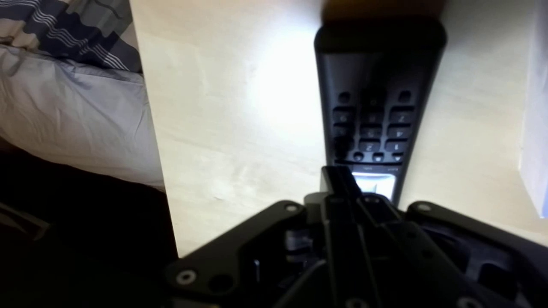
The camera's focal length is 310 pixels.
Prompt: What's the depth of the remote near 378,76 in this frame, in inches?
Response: 5.1 inches

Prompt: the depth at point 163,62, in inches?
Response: 7.0 inches

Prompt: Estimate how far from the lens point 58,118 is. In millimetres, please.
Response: 783 millimetres

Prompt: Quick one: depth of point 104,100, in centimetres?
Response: 72.6 centimetres

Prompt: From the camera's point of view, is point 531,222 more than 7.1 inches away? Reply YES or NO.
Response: YES

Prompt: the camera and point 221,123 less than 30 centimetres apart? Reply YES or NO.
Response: YES

